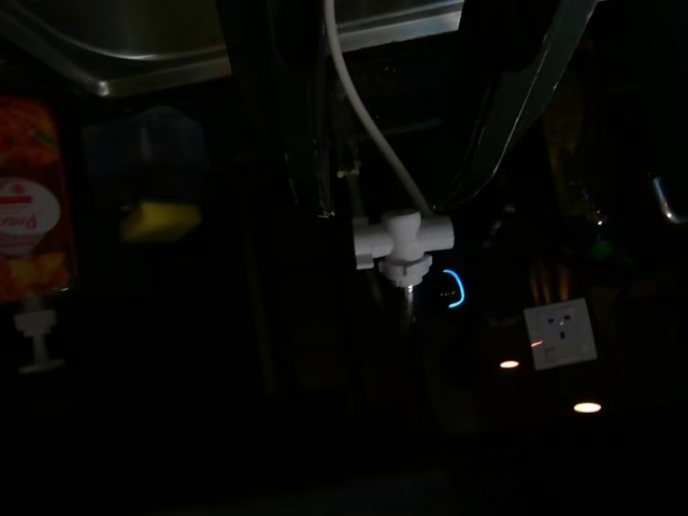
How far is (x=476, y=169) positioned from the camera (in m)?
0.080

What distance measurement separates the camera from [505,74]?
62 millimetres

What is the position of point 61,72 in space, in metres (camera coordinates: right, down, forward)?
(-0.277, -0.192, 0.414)

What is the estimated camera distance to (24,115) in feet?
1.344

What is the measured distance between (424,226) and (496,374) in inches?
10.75

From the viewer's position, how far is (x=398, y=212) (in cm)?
32.5

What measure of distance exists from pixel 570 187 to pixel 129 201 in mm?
494

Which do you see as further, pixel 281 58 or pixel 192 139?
pixel 192 139

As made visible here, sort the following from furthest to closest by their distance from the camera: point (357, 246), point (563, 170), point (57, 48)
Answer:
point (563, 170) > point (57, 48) > point (357, 246)

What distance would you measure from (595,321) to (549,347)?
2.44 inches

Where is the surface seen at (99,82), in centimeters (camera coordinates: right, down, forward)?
(-26.0, -19.7, 44.9)

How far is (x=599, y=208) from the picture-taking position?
46.0 cm

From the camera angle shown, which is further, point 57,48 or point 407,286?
point 57,48

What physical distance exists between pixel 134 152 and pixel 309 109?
0.477 m

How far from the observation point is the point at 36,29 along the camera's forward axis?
1.233 ft

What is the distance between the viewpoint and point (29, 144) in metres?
0.411

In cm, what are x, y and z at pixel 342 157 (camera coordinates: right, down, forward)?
(0.0, -12.0, 46.8)

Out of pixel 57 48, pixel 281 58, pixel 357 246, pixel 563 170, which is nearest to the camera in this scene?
pixel 281 58

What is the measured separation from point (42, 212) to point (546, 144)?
21.01 inches

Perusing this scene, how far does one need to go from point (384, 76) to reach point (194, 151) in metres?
0.240

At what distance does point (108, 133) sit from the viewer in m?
0.478

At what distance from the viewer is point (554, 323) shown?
507 mm

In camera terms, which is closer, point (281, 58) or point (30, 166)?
point (281, 58)
